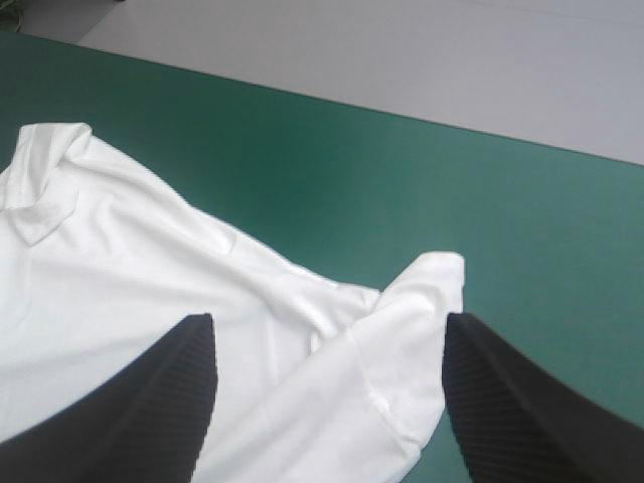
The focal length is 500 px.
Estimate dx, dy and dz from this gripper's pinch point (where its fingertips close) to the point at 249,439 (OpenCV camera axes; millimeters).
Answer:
(-62, 156, 304)

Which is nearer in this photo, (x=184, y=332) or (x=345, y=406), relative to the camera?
(x=184, y=332)

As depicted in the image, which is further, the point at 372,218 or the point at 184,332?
the point at 372,218

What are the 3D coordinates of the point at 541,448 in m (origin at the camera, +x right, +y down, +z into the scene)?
(0.032, 0.033, 0.072)

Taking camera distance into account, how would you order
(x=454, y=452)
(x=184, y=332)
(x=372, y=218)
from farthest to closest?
(x=372, y=218)
(x=454, y=452)
(x=184, y=332)

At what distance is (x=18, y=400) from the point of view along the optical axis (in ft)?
1.498

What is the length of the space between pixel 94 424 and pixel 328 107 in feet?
2.066

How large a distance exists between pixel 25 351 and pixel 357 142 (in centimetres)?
42.8

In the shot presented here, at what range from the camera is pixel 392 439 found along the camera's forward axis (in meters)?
0.414

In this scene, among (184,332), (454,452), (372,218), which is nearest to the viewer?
(184,332)

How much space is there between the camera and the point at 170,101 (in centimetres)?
69.6

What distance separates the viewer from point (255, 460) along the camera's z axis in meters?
0.417

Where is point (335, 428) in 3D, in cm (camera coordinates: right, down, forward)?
(1.3, 17.9, 42.7)

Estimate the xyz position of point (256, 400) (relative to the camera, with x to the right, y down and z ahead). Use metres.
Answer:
(-0.058, 0.163, 0.445)

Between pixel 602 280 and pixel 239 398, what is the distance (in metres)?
0.373

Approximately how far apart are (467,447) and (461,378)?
0.55 inches

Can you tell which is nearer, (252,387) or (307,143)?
(252,387)

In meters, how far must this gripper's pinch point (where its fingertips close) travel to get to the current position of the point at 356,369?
0.351

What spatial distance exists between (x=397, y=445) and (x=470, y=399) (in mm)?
343

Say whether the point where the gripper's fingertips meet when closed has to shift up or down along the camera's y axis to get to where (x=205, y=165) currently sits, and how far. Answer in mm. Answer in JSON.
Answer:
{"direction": "up", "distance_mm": 98}

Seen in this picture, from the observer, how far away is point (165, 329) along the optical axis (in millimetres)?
491

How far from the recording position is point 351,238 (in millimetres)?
546

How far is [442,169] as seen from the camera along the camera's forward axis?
0.600m

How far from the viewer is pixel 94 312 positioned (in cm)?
50.5

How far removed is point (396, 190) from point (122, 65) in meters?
0.462

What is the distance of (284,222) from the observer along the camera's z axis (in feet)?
1.846

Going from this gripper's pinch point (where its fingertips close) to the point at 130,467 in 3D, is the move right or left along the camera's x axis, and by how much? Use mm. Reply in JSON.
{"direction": "left", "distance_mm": 29}
